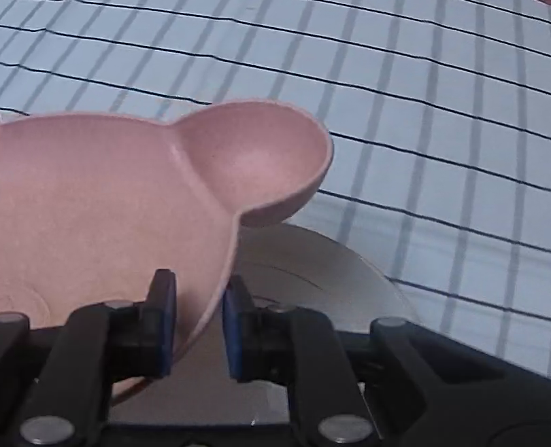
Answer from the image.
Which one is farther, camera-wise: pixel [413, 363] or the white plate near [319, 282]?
the white plate near [319, 282]
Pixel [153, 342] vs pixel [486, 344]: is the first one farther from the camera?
no
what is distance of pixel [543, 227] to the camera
approximately 316mm
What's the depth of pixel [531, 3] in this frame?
approximately 419mm
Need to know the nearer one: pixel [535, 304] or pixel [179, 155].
pixel [179, 155]
